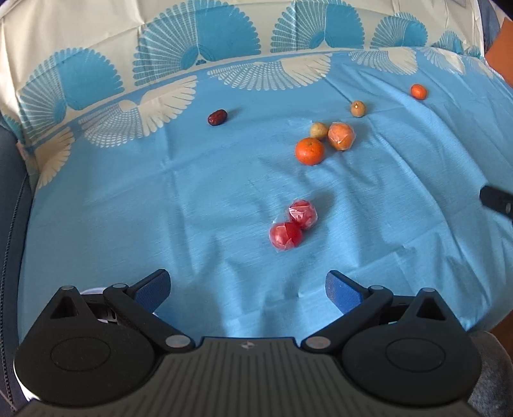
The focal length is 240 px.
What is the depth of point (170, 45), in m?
0.367
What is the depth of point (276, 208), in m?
0.276
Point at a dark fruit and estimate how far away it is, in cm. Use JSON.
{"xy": [218, 117], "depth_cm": 34.7}
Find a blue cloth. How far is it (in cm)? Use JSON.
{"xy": [189, 199], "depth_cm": 29.7}
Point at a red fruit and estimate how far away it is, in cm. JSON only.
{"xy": [285, 235], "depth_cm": 23.6}
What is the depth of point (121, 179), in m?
0.328
